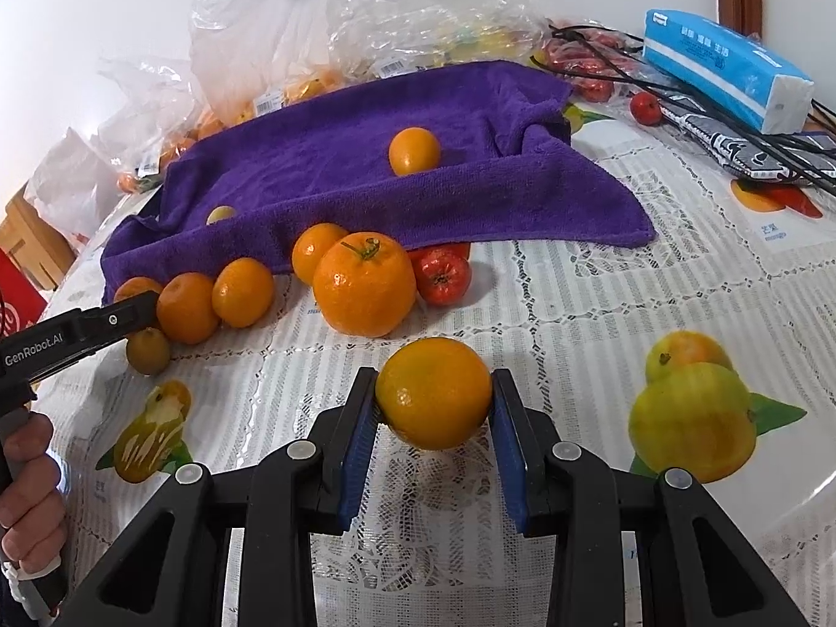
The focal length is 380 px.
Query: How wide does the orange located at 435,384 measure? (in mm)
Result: 32 millimetres
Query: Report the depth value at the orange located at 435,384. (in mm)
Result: 99 millimetres
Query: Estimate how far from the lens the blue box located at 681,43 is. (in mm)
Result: 229 millimetres
